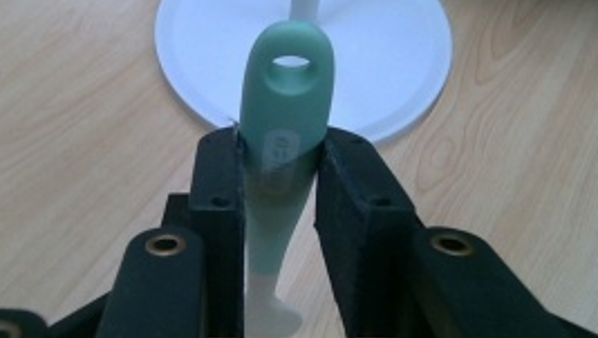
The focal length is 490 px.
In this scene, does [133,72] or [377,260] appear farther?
[133,72]

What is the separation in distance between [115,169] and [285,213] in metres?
0.200

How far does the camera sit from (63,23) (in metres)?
0.339

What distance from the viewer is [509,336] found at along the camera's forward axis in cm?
5.9

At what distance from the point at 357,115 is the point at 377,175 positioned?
0.762 ft

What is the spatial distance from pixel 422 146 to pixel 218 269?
26.2cm

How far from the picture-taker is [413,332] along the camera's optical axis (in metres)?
0.077

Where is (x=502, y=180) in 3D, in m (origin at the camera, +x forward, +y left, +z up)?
(0.317, -0.122, -0.006)

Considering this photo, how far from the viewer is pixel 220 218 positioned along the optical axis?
0.248 feet

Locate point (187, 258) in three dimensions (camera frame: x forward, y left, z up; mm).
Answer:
(67, 16, -13)

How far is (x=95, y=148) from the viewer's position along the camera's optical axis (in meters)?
0.296

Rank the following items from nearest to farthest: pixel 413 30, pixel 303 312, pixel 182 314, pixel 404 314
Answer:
pixel 182 314
pixel 404 314
pixel 303 312
pixel 413 30

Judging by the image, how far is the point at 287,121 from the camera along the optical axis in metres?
0.096

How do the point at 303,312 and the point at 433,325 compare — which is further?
the point at 303,312

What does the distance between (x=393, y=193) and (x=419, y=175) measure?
9.31 inches

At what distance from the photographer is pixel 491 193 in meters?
0.311

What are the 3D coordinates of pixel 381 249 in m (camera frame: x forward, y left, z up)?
(0.080, -0.013, -0.013)

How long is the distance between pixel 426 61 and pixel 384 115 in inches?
2.19

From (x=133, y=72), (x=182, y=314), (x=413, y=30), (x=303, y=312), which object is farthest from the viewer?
(x=413, y=30)

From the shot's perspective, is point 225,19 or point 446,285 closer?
point 446,285

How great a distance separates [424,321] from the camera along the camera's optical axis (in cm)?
7.6

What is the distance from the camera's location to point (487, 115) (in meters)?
0.338
